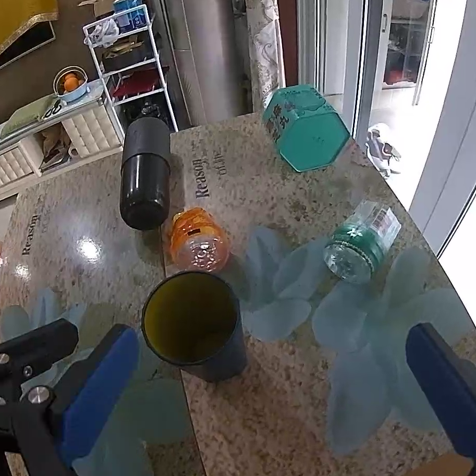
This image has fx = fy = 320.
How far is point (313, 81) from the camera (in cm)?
160.6
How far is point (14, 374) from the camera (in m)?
0.09
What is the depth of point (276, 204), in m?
0.43
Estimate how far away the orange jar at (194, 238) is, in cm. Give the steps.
Real size ≈ 6.4 cm
Edges: (170, 236), (227, 241)
Size in the image = √((227 − 170)² + (241 − 236)²) = 57 px
Distance = focal length × real size ÷ size in the image = 320 × 6.4 ÷ 57 = 35.9 cm
